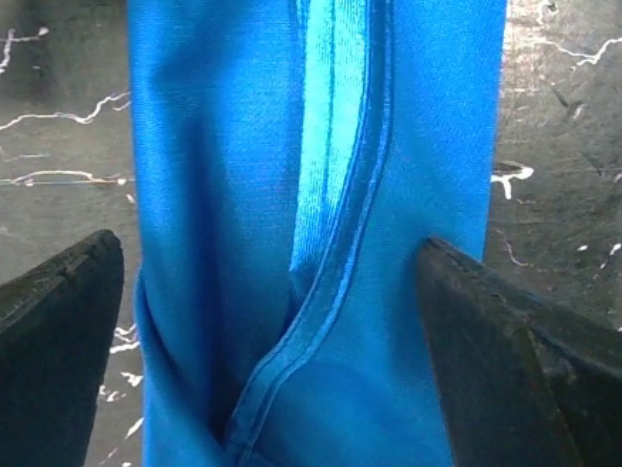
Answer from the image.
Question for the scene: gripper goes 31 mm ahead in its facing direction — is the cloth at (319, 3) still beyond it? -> Yes
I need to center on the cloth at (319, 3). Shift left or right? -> right
